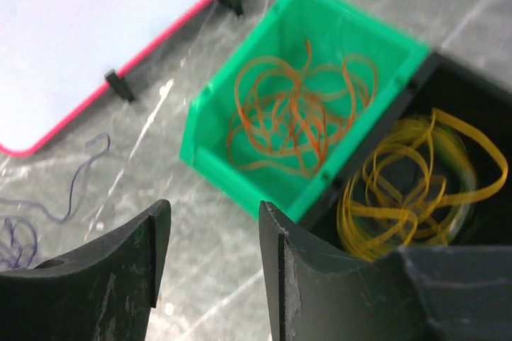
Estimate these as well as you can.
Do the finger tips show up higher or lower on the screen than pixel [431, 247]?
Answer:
higher
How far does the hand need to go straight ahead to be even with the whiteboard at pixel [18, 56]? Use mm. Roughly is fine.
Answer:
199 mm
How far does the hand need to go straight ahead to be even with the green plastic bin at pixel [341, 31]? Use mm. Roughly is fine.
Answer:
174 mm
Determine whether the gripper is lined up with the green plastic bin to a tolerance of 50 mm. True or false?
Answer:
false
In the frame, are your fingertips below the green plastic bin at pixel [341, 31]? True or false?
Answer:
true
